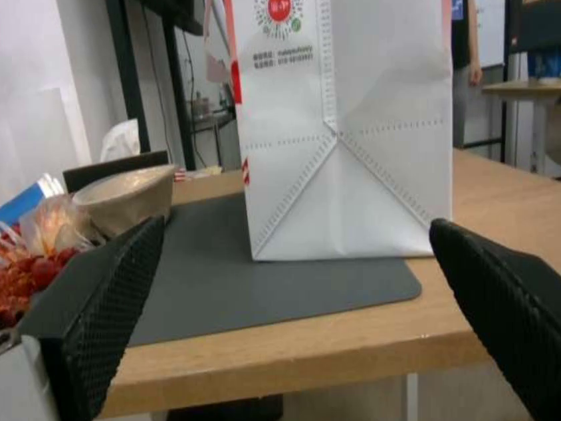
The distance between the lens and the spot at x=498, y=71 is 265.7 cm.
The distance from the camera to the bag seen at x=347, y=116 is 29.4 cm.
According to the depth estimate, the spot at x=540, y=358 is 7.6 cm from the camera.
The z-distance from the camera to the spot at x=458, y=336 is 20.3 cm.
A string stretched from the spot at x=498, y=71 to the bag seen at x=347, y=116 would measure 302.0 cm.
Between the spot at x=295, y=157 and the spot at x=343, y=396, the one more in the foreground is the spot at x=295, y=157.
